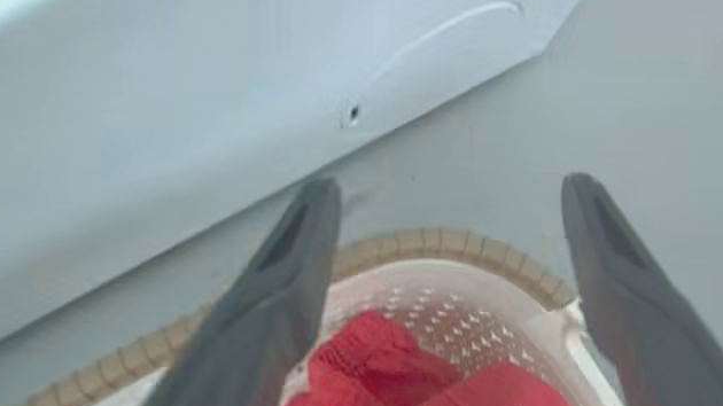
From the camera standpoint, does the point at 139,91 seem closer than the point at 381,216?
Yes

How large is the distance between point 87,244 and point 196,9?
155 millimetres

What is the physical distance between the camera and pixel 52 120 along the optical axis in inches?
7.28

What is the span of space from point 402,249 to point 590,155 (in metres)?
0.211

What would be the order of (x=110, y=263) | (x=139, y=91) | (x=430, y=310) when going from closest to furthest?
(x=139, y=91), (x=430, y=310), (x=110, y=263)

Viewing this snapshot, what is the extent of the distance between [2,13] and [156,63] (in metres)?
0.048

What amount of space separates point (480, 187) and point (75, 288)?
22.9 centimetres

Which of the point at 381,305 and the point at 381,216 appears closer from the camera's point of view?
the point at 381,305

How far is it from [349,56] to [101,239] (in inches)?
5.63

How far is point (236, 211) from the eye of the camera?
346 millimetres

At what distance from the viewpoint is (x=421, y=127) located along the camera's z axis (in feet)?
1.206

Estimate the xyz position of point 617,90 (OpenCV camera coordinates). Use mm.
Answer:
(180, -80, 376)

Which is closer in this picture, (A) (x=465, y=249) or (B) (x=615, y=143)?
(A) (x=465, y=249)

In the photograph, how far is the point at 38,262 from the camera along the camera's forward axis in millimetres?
271

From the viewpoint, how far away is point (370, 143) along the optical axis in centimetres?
36.4

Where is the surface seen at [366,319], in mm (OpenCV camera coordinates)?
(3, 49, 248)

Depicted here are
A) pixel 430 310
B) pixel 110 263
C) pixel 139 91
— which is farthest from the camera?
pixel 110 263

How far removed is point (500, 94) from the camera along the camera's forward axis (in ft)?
1.228

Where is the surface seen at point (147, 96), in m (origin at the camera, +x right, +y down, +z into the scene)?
(-0.068, -0.035, 0.196)

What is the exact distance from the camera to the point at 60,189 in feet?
0.738

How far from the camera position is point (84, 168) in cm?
21.9

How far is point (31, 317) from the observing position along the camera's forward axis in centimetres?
32.8

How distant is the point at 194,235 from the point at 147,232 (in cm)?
4.1
